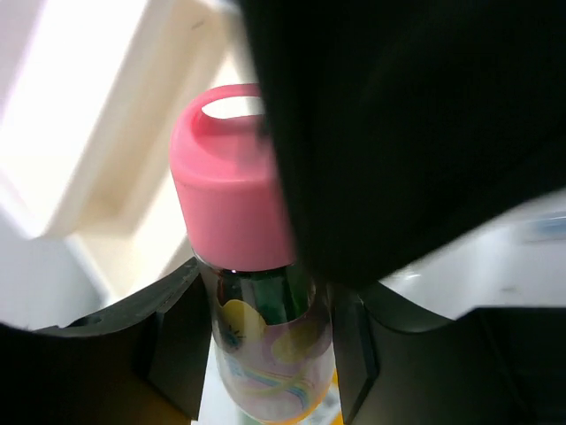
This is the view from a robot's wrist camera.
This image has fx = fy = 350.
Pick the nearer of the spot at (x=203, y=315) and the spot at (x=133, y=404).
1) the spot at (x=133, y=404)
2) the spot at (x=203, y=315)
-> 1
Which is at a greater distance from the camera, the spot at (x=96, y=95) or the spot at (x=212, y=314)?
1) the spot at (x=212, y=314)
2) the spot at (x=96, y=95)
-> 2
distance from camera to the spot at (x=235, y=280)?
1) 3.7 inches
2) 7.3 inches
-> 1
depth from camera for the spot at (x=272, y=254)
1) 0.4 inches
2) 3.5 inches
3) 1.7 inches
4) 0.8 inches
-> 2
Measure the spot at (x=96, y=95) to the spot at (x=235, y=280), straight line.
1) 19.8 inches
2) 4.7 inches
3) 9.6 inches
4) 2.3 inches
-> 3
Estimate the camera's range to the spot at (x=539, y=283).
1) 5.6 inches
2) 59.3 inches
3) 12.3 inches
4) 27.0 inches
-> 3
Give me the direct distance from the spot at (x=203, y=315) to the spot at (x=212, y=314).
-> 0.2 inches.
